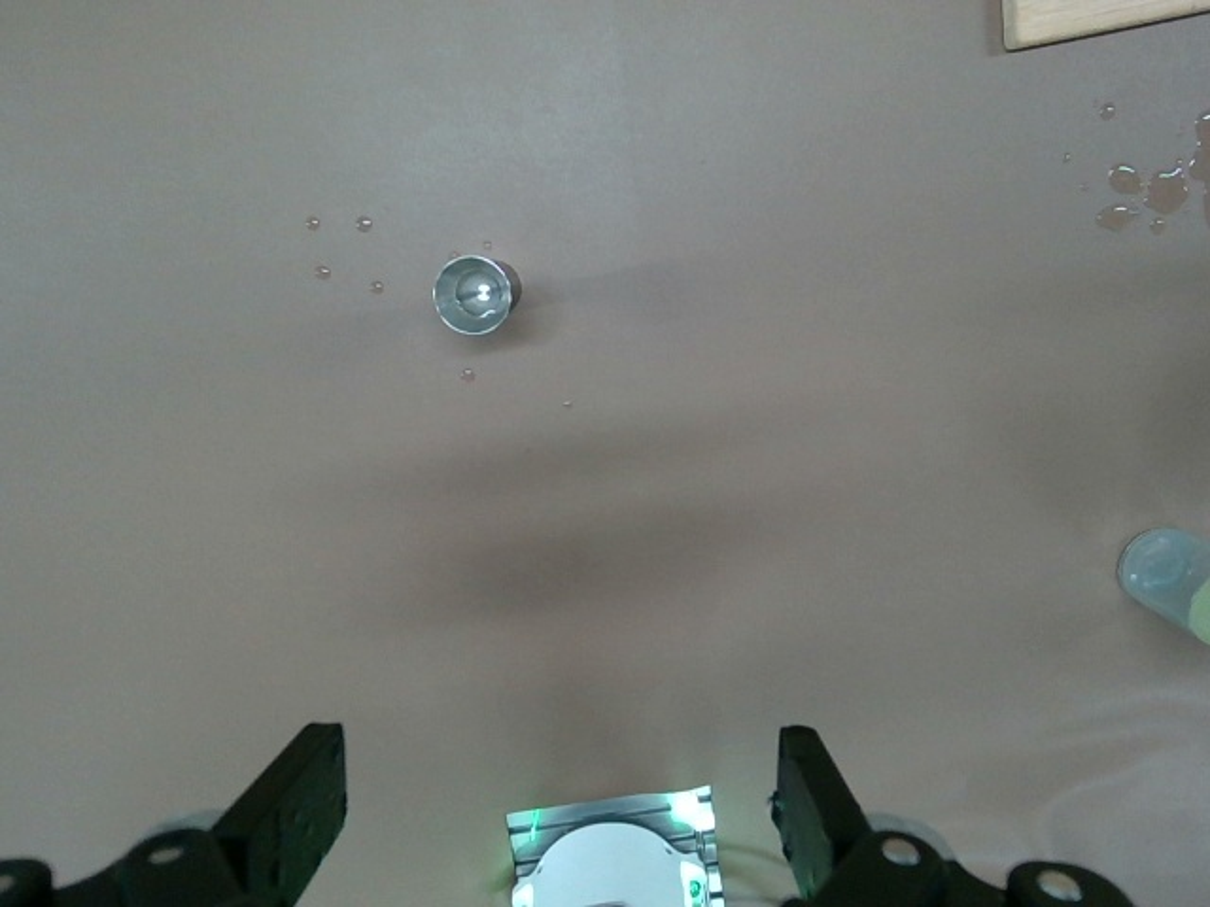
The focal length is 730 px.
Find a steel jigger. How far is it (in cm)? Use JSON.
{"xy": [475, 295], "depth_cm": 45.0}
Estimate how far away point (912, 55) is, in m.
0.53
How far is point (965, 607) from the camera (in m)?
0.66
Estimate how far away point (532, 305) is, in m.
0.56
